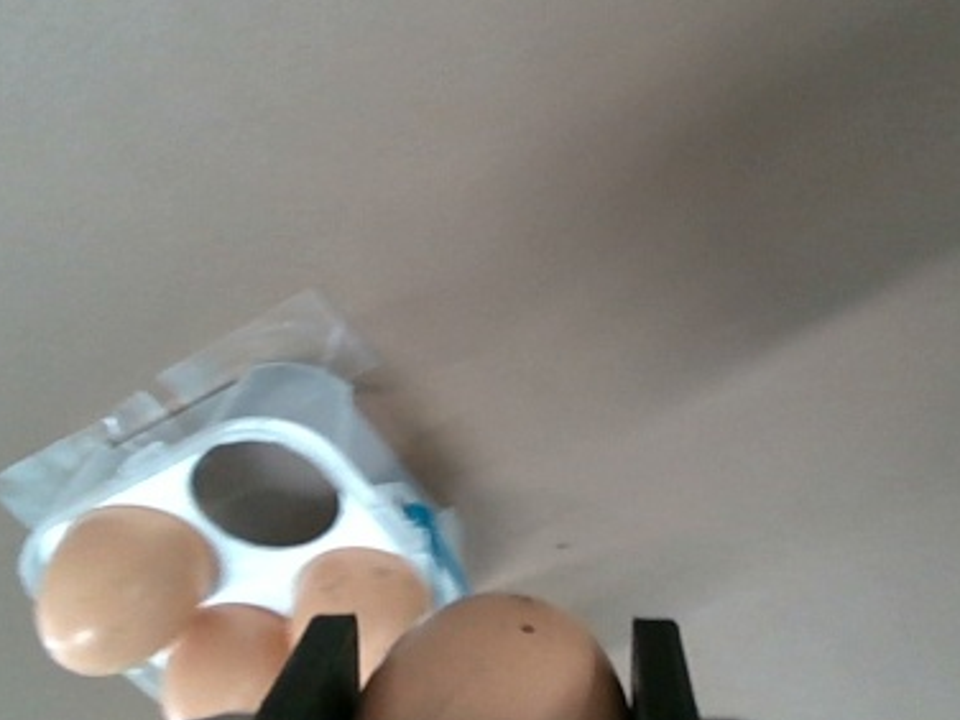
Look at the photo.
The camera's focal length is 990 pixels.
Quick check: width of the brown egg at column 128, row 578? Answer in a sentence.
I'd estimate 38 millimeters.
depth from camera for the brown egg at column 128, row 578
Answer in a sentence.
I'd estimate 259 millimeters.
